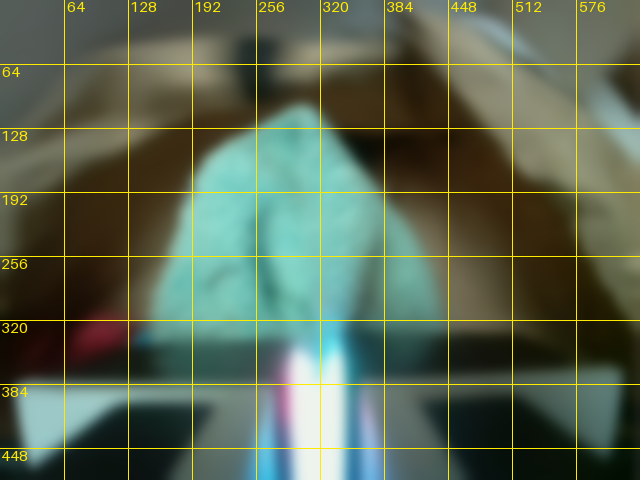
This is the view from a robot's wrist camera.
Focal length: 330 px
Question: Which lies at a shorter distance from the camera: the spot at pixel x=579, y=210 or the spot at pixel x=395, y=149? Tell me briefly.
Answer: The spot at pixel x=579, y=210.

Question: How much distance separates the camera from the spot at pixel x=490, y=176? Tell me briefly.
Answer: About 15.2 cm from the camera.

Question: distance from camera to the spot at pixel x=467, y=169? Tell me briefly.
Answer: Close to 15.6 cm.

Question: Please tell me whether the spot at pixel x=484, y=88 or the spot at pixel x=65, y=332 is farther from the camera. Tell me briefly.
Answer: The spot at pixel x=65, y=332 is more distant.

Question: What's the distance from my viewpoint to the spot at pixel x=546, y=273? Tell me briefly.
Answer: Depth: 14.8 cm.

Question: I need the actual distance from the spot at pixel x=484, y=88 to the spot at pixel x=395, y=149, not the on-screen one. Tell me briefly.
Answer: Just about 10.8 cm.

